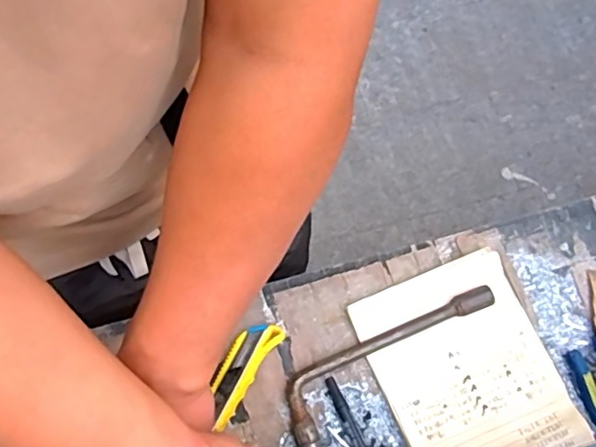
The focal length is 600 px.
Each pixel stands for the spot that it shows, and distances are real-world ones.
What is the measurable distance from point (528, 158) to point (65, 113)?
1.42 m

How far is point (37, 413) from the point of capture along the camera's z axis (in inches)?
12.23

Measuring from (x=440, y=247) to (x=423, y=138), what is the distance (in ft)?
3.06

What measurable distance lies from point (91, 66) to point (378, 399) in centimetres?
47.5

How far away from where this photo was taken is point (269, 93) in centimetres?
29.3

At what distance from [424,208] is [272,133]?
3.968ft

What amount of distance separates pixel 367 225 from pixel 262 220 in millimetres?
1129

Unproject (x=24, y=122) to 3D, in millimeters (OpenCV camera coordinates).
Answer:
(-130, -47, 288)

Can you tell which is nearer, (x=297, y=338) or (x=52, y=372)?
(x=52, y=372)

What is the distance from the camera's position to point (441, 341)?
0.64 m

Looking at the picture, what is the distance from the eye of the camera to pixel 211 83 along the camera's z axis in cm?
32.0

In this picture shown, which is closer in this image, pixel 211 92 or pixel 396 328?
pixel 211 92

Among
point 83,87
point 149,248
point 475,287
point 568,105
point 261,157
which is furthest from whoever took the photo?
point 568,105

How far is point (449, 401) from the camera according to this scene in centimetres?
61.0

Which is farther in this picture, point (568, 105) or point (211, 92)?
point (568, 105)

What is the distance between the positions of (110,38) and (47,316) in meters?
0.15

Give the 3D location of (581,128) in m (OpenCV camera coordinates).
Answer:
(0.737, -0.245, 1.552)

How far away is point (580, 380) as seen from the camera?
627 millimetres

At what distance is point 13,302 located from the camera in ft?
1.01

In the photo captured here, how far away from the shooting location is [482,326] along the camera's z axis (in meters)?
0.64

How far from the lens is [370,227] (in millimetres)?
1448

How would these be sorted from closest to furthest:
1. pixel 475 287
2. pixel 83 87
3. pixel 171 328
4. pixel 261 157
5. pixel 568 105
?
pixel 83 87 → pixel 261 157 → pixel 171 328 → pixel 475 287 → pixel 568 105

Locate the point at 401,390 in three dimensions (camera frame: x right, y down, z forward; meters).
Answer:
(0.109, 0.176, 0.619)
